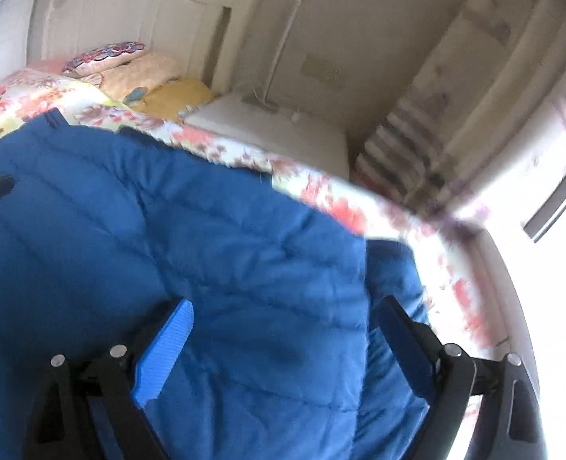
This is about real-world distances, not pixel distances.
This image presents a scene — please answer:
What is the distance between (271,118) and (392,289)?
77.3cm

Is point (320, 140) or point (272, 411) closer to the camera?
point (272, 411)

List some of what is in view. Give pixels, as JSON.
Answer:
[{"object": "bright window", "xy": [559, 250]}]

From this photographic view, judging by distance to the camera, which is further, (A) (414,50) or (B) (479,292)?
(A) (414,50)

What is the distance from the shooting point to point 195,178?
169 millimetres

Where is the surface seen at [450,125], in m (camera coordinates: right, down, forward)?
(0.462, -0.291, 0.526)

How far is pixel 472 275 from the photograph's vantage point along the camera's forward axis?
0.323 m

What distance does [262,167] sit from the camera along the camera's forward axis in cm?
31.6

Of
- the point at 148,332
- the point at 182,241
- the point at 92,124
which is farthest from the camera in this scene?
the point at 92,124

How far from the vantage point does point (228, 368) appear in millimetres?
101

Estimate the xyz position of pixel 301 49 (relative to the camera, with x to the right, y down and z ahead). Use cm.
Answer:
(7.0, -69.2, 76.4)

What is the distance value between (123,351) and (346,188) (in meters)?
0.338

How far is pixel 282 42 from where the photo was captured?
0.713 metres

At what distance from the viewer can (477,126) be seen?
1.264 ft

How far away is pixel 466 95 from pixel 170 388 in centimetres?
81.1

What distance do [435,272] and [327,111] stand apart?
2.744 feet

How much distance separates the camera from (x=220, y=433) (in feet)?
0.253

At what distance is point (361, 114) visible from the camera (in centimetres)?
90.7
